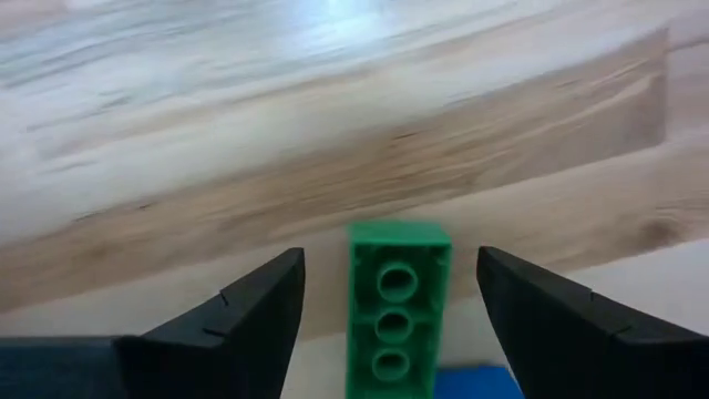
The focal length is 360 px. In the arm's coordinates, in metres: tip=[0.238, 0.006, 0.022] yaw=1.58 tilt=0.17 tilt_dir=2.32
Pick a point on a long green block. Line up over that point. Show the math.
Long green block: at (396, 310)
Going straight down, the gripper lands at: (388, 260)
Offset right in the image: about 0.002 m
Offset up in the image: about -0.017 m
Image right, in the arm's axes = (cos(yaw), sin(yaw)) = (cos(1.58), sin(1.58)) = (-0.009, 1.000)
Image up, in the arm's axes = (-sin(yaw), cos(yaw)) = (-1.000, -0.009)
Move = offset right * image right + offset up * image up = 0.002 * (-0.009, 1.000) + (-0.017) * (-1.000, -0.009) = (0.017, 0.002) m
New position = tip + move = (0.238, 0.006) + (0.017, 0.002) = (0.255, 0.008) m
Distance to move = sqrt(0.017^2 + 0.002^2) = 0.017 m
Lined up already (within 0.02 m)? 0.017 < 0.02, so yes
